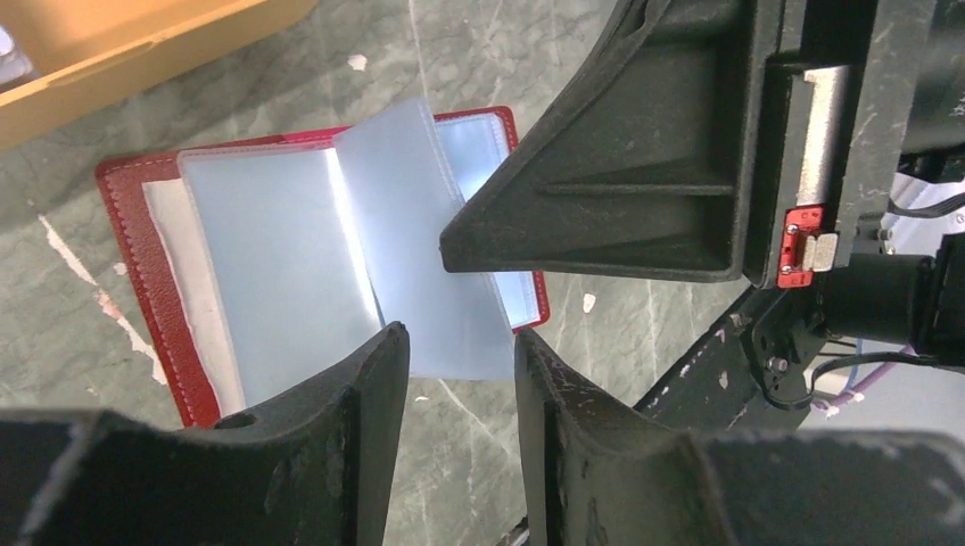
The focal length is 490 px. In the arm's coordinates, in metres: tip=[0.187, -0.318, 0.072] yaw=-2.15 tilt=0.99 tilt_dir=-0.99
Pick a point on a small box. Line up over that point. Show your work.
Small box: at (79, 29)
Going straight down, the gripper lands at: (425, 325)
Offset right in the picture ≈ -0.100 m
Offset up in the picture ≈ 0.090 m
Picture right, in the arm's axes = (cos(yaw), sin(yaw)) = (cos(-2.15), sin(-2.15)) = (-0.547, -0.837)
Picture up, in the arm's axes = (-sin(yaw), cos(yaw)) = (0.837, -0.547)
Move = offset right · picture right + offset up · picture up = -0.100 · (-0.547, -0.837) + 0.090 · (0.837, -0.547) = (0.130, 0.034) m
New position = tip + move = (0.187, -0.318) + (0.130, 0.034) = (0.317, -0.284) m
Length of the move = √(0.130² + 0.034²) = 0.134 m
Lined up before moving (within 0.02 m)? 0.134 ≥ 0.02, so no
